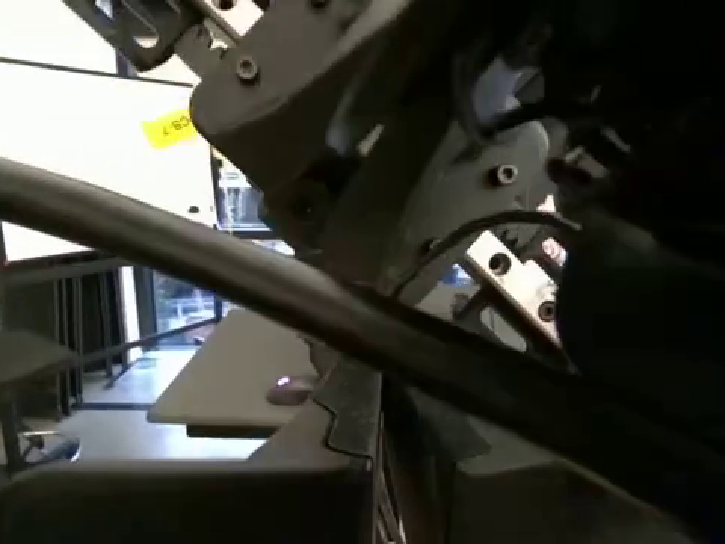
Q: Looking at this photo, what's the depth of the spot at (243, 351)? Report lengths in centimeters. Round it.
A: 106 cm from the camera.
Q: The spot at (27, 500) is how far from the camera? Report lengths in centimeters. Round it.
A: Somewhere near 3 cm.
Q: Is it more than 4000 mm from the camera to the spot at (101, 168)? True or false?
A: False
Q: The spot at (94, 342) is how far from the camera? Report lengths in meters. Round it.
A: Approximately 2.59 m.
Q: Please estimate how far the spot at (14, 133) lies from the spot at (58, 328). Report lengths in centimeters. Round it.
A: roughly 94 cm
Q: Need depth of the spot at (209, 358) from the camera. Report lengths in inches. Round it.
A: Close to 40 in.
